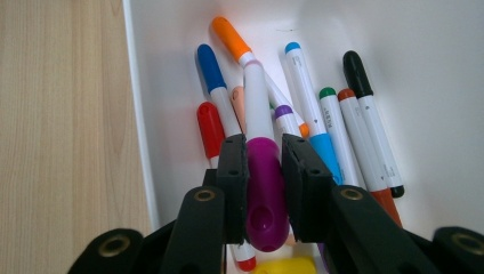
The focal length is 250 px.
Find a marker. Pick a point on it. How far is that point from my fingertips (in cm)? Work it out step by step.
Where the fingertips would meet: pixel (261, 151), depth ~ 11.2 cm
Marker: pixel (359, 83), depth ~ 22.0 cm
Ahead = object depth - fingertip depth = 22.0 - 11.2 = 10.8 cm
Right of the fingertips ~ 9.6 cm
Down from the fingertips ~ -5.4 cm
Distance = sqrt(ahead**2 + right**2 + down**2) = sqrt(10.8**2 + 9.6**2 + (-5.4)**2) = 15.4 cm
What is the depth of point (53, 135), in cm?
21.6
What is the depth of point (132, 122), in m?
0.222
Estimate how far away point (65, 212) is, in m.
0.202
